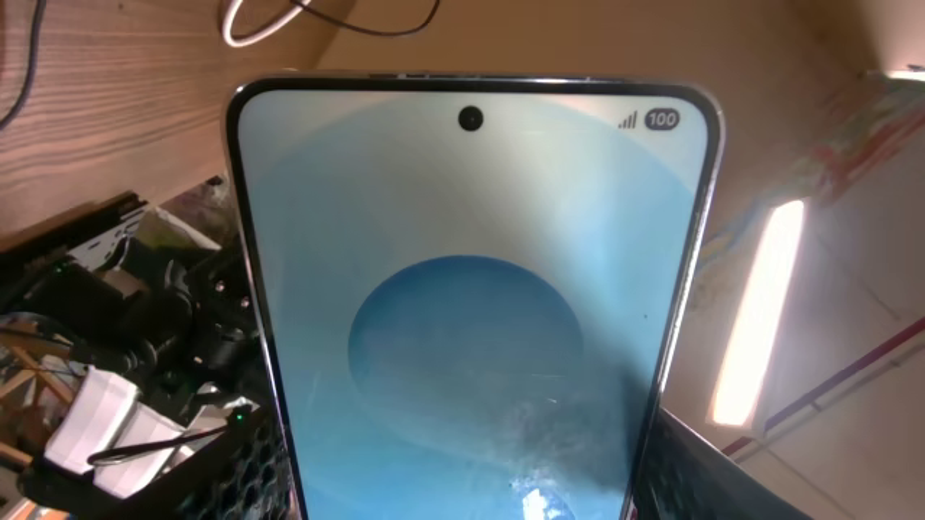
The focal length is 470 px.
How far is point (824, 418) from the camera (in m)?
2.059
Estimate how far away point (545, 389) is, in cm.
8.6
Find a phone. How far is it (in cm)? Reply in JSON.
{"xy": [473, 208], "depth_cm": 7.4}
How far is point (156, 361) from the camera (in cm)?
43.8
